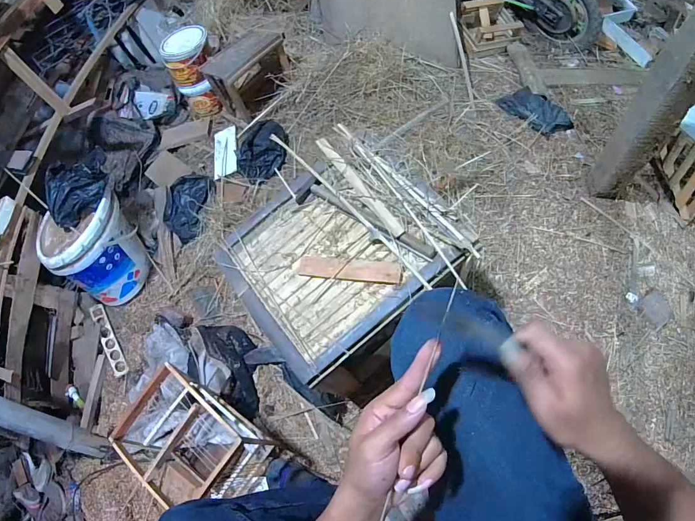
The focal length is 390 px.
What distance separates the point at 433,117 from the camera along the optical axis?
1198mm

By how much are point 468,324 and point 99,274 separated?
106.6cm

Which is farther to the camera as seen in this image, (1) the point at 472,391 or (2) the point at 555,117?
(2) the point at 555,117

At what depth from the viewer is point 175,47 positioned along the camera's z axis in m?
1.15

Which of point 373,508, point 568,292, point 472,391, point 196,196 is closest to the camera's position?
point 373,508

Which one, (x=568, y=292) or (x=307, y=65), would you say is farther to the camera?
(x=307, y=65)

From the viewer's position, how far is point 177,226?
1.20 meters

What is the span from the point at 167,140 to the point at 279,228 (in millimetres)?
1000

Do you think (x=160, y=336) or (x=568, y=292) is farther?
(x=160, y=336)

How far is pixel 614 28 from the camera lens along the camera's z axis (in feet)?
3.93

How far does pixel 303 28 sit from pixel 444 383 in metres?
1.57

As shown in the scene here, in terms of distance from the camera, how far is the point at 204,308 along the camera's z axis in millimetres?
1075

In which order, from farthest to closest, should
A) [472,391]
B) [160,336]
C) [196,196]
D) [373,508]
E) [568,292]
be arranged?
1. [196,196]
2. [160,336]
3. [568,292]
4. [472,391]
5. [373,508]

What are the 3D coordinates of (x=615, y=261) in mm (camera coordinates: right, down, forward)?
(728, -17, 873)

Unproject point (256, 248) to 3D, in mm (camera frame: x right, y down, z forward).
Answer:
(-176, -25, 736)

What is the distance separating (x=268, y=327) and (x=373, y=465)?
0.43 meters

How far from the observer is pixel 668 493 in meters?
0.22

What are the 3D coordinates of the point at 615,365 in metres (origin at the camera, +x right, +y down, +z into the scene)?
(0.671, 0.251, 0.773)

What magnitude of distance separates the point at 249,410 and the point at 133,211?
76.6 cm

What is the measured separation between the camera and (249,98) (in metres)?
1.34

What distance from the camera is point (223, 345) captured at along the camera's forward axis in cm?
100.5

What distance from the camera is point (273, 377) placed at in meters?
0.97

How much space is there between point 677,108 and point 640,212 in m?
0.45
